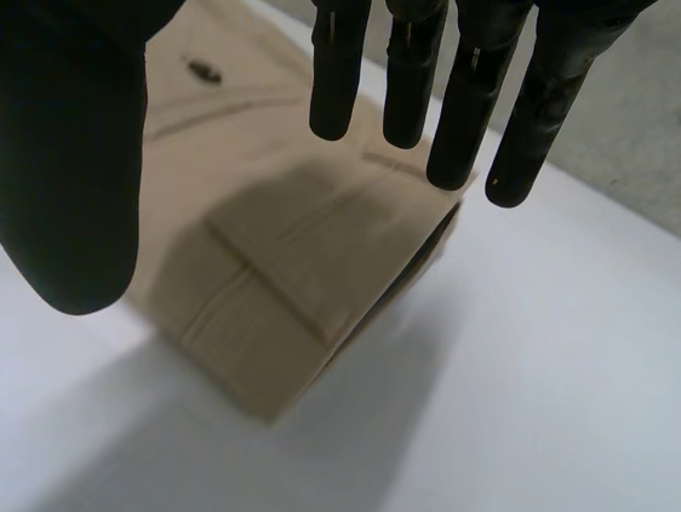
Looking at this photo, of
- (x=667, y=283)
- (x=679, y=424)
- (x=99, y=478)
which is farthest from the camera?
(x=667, y=283)

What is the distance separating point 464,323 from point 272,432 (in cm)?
12.2

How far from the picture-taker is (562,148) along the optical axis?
56.6 cm

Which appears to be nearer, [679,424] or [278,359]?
[278,359]

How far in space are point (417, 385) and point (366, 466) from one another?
0.151 feet

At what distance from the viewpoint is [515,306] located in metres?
0.267

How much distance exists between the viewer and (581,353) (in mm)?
256

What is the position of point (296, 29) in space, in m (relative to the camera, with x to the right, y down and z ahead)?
(-0.057, -0.292, 0.619)

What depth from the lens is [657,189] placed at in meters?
0.541

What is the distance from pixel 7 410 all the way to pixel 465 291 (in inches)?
8.21

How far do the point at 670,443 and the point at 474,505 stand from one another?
131mm

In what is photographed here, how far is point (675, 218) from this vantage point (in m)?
0.543

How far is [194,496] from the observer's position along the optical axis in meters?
0.126

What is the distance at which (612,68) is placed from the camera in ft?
1.696

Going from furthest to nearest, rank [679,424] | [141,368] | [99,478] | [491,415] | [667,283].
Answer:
[667,283] > [679,424] > [491,415] > [141,368] > [99,478]

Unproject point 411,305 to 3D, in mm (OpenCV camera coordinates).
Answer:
(34, 24, 231)

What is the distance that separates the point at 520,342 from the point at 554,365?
0.019 metres

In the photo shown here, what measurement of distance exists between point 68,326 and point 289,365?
0.074 meters

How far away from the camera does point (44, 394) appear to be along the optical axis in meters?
0.131

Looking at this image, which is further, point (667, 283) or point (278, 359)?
point (667, 283)

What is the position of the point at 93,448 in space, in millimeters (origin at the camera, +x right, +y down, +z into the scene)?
(-67, 52, 126)

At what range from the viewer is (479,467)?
6.65 inches

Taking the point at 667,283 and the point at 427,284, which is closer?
the point at 427,284
